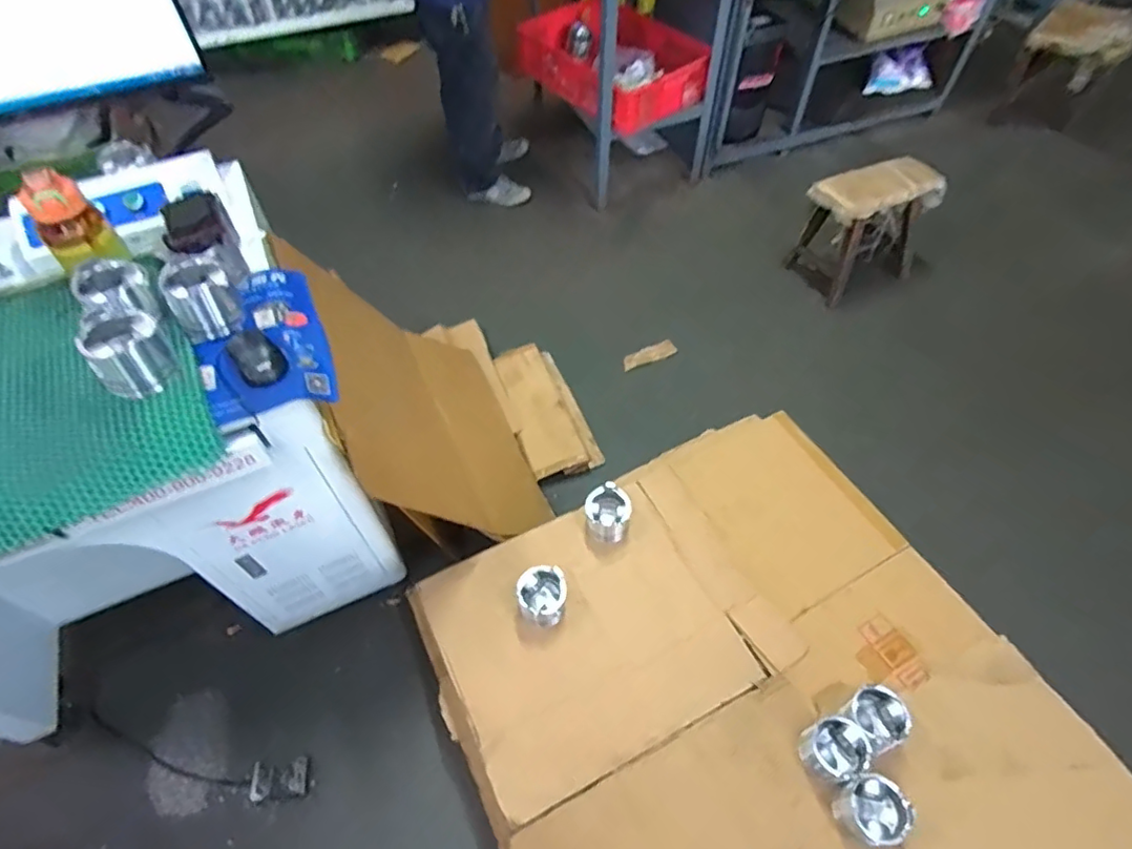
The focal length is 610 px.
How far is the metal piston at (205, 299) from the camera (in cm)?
91.1
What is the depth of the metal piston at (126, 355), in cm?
82.5
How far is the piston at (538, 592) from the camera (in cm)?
119.6
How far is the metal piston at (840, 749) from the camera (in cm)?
103.7
